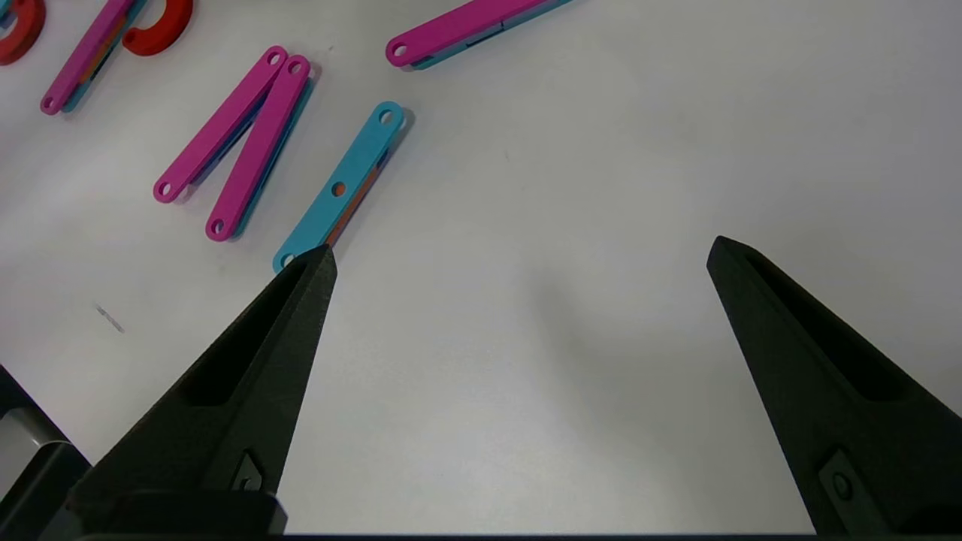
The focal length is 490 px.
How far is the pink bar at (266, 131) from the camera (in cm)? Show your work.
Real size ≈ 12.8 cm
Opposite edges: (215, 240), (303, 56)
Size in pixels = √((303 - 215)² + (240 - 56)²) = 204 px
Depth = focal length × real size / size in pixels = 490 × 12.8 / 204 = 30.7 cm
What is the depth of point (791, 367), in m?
0.09
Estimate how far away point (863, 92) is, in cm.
22.6
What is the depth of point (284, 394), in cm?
9.3
